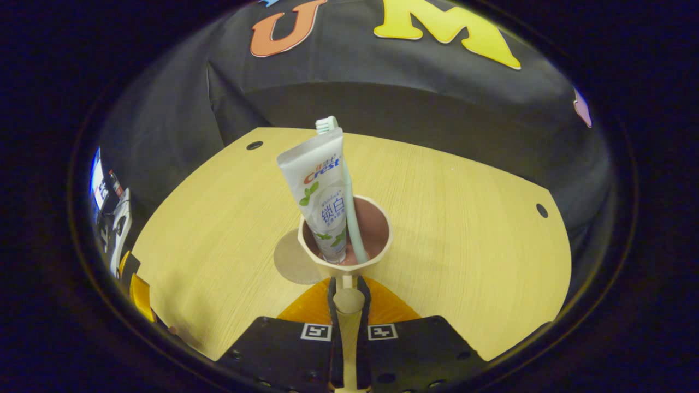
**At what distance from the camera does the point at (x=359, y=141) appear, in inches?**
16.4 in

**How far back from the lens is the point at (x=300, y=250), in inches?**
8.4 in

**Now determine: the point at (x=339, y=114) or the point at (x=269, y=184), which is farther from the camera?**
The point at (x=339, y=114)

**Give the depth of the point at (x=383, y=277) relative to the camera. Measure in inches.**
7.5 in

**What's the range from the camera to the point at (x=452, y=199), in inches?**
10.9 in

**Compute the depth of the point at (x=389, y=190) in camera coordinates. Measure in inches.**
11.6 in

